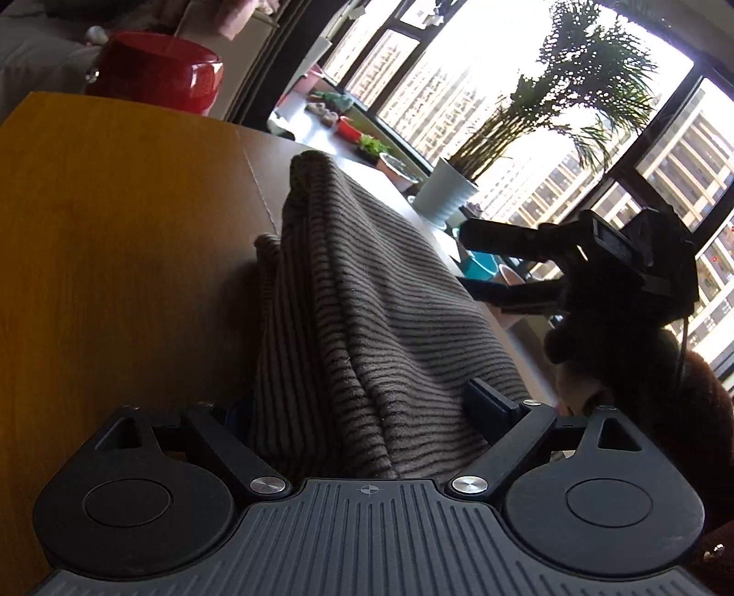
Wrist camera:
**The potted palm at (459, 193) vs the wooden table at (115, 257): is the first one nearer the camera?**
No.

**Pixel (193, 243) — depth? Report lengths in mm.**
200 millimeters.

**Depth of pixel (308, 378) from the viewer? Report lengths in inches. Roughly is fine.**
5 inches.

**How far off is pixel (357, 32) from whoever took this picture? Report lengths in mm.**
2955 millimeters.

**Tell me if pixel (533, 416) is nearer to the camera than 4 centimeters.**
No.

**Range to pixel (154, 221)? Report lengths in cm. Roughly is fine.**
19 centimeters.

